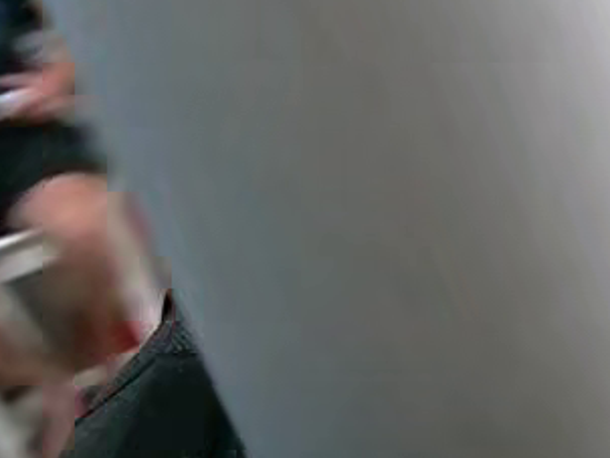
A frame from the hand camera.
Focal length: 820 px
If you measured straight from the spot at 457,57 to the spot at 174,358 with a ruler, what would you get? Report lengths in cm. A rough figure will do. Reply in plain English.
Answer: Around 4cm.
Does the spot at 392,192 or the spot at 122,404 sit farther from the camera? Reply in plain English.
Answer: It's the spot at 122,404.
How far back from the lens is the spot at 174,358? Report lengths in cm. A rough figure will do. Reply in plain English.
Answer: The spot at 174,358 sits about 8cm away.
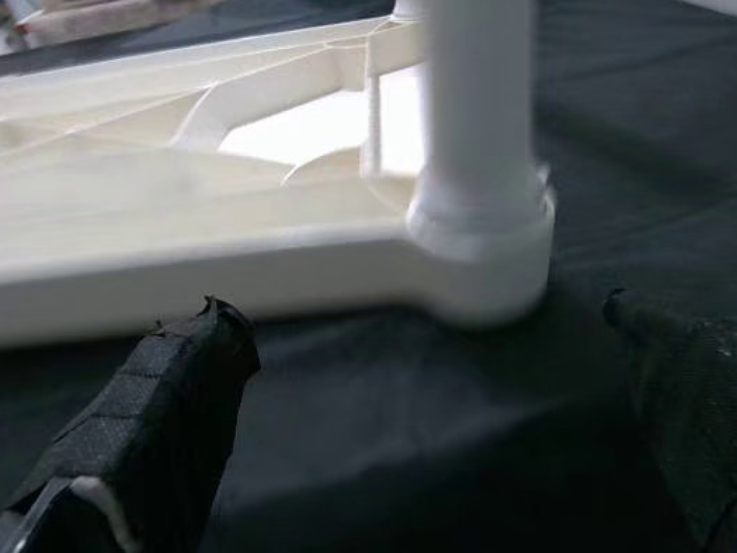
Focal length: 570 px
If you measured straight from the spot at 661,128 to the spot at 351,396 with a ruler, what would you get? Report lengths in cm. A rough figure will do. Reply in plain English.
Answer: Around 21cm.
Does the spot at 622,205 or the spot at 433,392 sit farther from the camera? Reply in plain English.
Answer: It's the spot at 622,205.
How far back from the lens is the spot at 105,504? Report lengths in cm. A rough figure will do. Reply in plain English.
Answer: The spot at 105,504 sits about 6cm away.
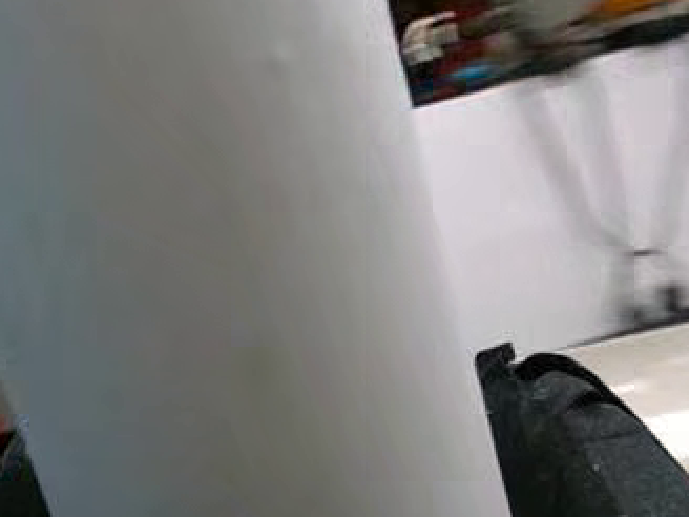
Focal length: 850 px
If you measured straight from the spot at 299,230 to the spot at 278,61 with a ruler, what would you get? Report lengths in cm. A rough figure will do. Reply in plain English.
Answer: Around 1cm.
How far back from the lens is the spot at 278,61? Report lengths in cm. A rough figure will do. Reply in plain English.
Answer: The spot at 278,61 sits about 6cm away.
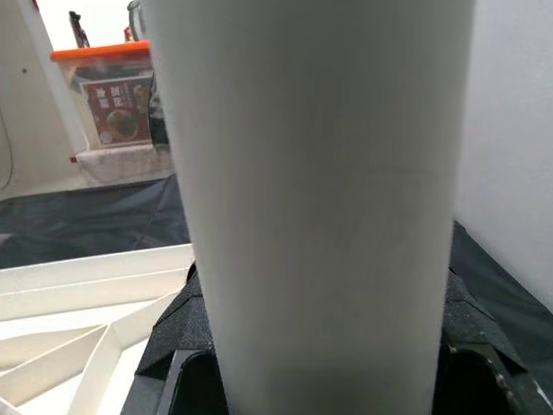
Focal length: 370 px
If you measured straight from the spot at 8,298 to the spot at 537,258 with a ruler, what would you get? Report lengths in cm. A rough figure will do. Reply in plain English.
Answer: Around 56cm.
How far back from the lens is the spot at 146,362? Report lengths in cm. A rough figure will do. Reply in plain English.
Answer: The spot at 146,362 sits about 6cm away.
